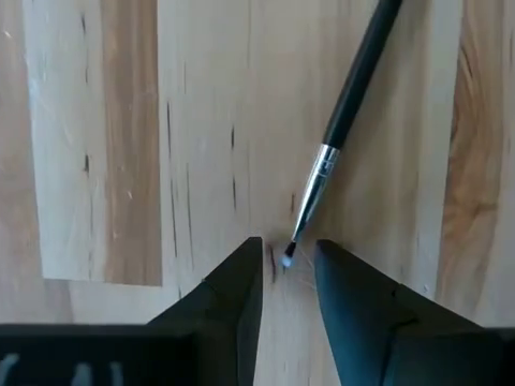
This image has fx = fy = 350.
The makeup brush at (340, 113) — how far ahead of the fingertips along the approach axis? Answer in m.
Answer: The makeup brush at (340, 113) is 0.005 m ahead.
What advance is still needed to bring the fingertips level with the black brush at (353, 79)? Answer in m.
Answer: Around 0.007 m to go.
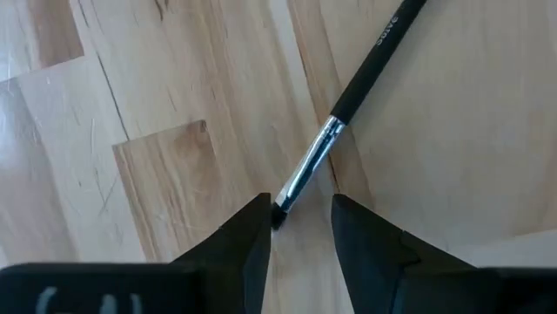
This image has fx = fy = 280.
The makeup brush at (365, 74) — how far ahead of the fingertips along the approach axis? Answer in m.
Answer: The makeup brush at (365, 74) is 0.014 m ahead.
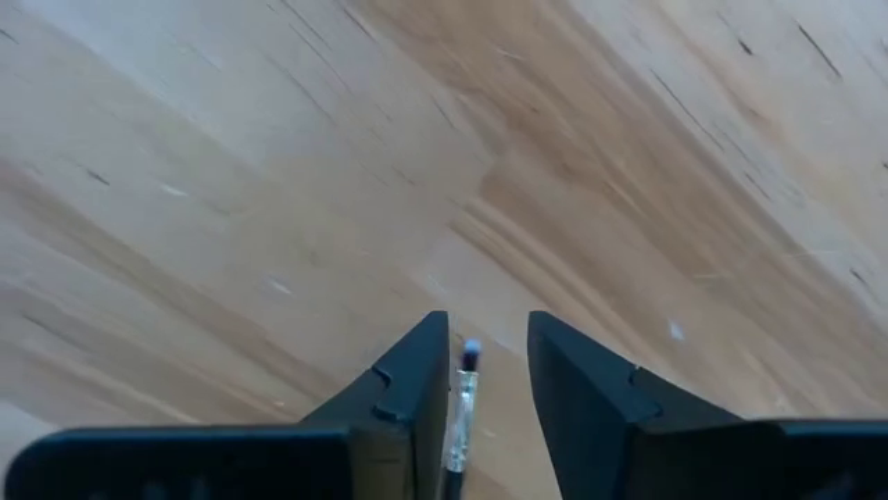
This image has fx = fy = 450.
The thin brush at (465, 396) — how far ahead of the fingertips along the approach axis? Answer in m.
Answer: The thin brush at (465, 396) is 0.011 m ahead.
